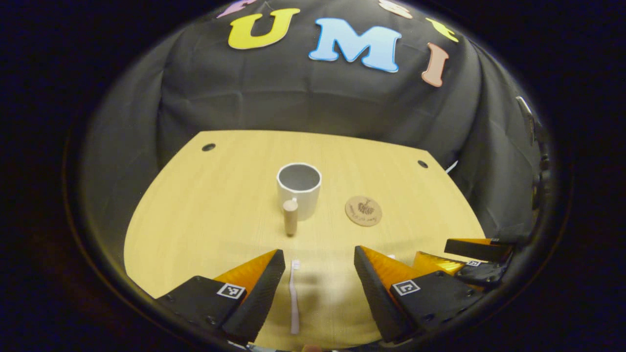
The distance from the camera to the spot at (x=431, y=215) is 0.370 metres.
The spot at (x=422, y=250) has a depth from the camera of 0.281 metres.
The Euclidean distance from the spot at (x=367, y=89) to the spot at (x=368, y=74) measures 0.076 metres.
